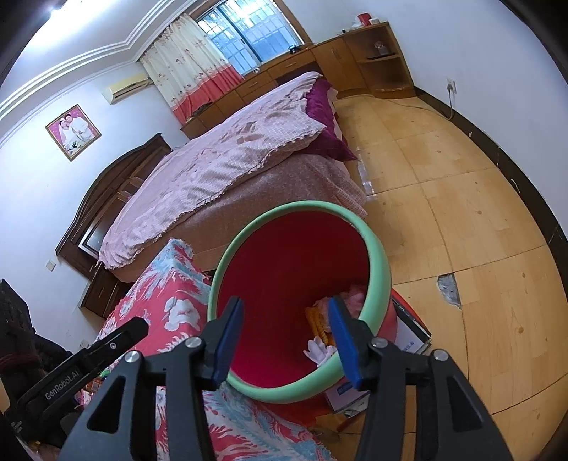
What's the depth to the cardboard box seen at (408, 337)? Tell me briefly.
Maybe 12.7 inches.
The surface at (156, 159) — depth? Answer in a sentence.
The camera is 91.1 inches from the surface at (156, 159).
closest to cam between the bin seen at (376, 248) and the white scrap seen at (318, 349)? Answer in a sentence.
That's the bin.
Find the distance between the surface at (359, 81) and the camera. Tell me briefly.
About 72.2 inches from the camera.
